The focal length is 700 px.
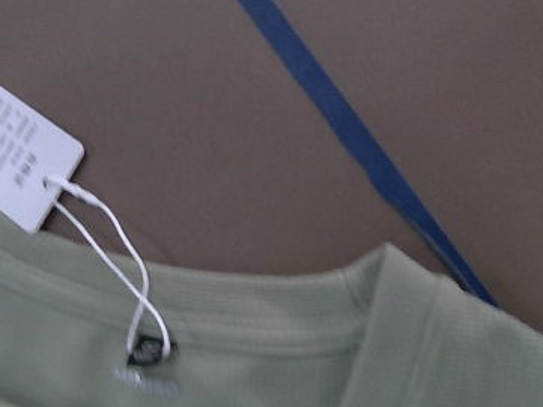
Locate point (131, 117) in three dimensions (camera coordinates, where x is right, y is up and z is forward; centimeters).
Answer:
(-5.3, 3.3, 26.4)

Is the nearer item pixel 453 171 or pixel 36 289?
pixel 453 171

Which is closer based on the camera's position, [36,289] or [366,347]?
[366,347]

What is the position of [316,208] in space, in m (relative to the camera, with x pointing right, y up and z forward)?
(0.016, -0.002, 0.249)

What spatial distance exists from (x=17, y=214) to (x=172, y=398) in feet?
0.311

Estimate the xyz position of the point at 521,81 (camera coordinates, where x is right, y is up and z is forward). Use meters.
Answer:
(0.082, 0.040, 0.240)

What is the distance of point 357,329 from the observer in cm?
24.3

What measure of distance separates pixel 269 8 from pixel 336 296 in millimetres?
106

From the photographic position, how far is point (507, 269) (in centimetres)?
23.6

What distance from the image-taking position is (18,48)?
0.274 metres

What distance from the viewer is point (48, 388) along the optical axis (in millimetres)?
261

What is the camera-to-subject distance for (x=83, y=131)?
0.875 feet

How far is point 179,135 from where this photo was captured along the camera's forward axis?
260mm

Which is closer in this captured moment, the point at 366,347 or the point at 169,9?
the point at 366,347

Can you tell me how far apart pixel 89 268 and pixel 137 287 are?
0.83 inches

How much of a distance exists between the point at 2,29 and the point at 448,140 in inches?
6.97

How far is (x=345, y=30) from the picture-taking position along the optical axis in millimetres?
251

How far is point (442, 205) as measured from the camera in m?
0.241

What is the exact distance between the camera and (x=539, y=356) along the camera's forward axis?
9.14 inches

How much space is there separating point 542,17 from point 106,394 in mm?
202
